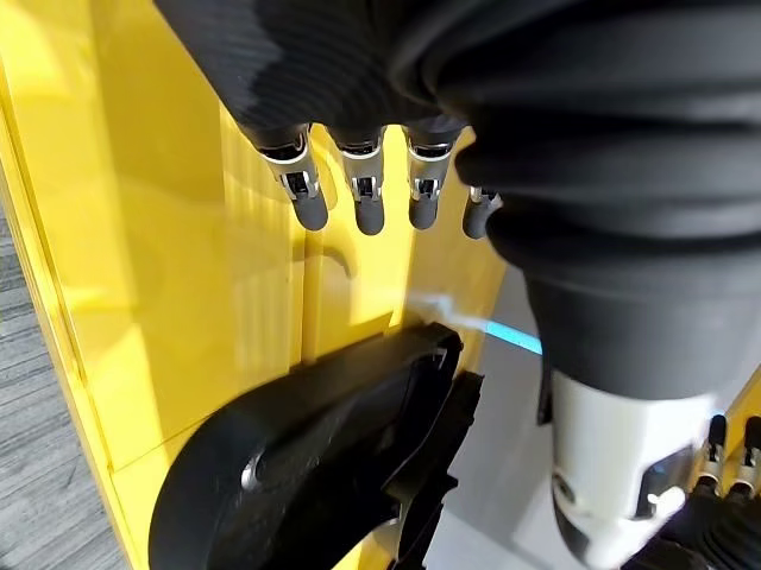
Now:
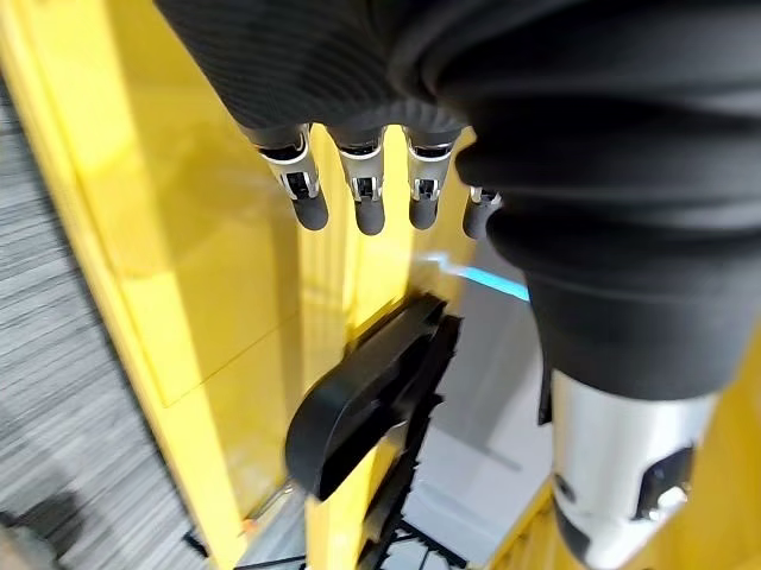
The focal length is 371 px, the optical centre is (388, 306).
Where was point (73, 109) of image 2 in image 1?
[31, 104]
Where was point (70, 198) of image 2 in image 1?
[16, 206]
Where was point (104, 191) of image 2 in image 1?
[59, 201]
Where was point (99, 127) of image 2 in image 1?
[62, 128]
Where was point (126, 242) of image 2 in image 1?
[82, 264]
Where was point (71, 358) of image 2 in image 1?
[23, 403]
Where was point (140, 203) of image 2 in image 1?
[105, 220]
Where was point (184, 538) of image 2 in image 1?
out of view
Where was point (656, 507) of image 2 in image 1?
on the gripper
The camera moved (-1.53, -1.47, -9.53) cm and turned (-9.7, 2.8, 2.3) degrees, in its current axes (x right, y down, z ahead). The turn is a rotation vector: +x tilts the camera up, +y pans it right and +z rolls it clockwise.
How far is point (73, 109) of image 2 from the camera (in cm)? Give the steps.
Same point in image 1: (31, 104)
Lens distortion: small
Without the rotation = (31, 104) rotated by (9.7, -2.8, -2.3) degrees = (-63, 17)
Disparity in x = -63 - 73 = -136 px
Pixels from centre = -63 - 388 = -451 px
Depth = (focal length * move right - pixels from centre * move ahead) / disparity = (371 * (-1.53) - (-451) * (-9.53)) / (-136) = (-567.63 - 4298.03) / (-136) = -4865.66 / (-136) = 35.8 cm
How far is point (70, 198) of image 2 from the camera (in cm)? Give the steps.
Same point in image 1: (16, 206)
Lens distortion: small
Without the rotation = (16, 206) rotated by (9.7, -2.8, -2.3) degrees = (-53, 145)
Disparity in x = -53 - 70 = -123 px
Pixels from centre = -53 - 388 = -441 px
Depth = (focal length * move right - pixels from centre * move ahead) / disparity = (371 * (-1.53) - (-441) * (-9.53)) / (-123) = (-567.63 - 4202.73) / (-123) = -4770.36 / (-123) = 38.8 cm
